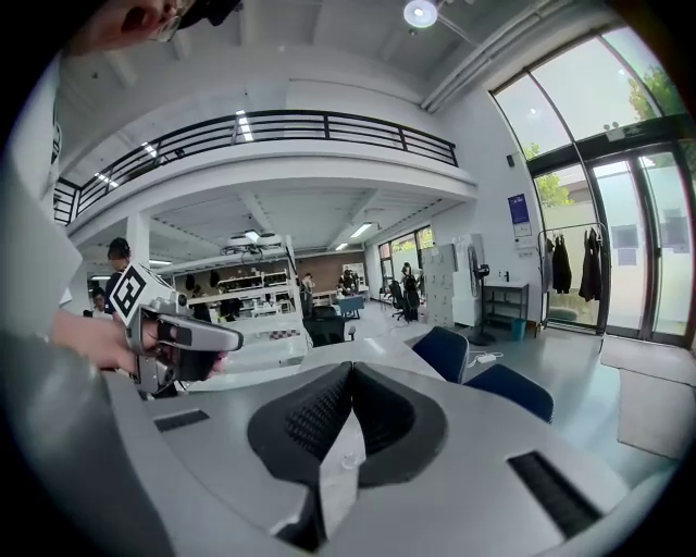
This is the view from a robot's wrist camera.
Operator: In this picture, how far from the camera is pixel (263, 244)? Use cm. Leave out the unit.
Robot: 172.1
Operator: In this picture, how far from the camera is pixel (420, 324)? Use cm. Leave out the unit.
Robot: 399.2
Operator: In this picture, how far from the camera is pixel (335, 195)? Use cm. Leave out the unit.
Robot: 280.1
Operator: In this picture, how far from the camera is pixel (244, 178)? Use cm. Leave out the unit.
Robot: 150.9
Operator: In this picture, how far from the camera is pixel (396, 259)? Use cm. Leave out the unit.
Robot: 576.8
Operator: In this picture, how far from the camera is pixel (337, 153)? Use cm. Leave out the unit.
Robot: 173.5
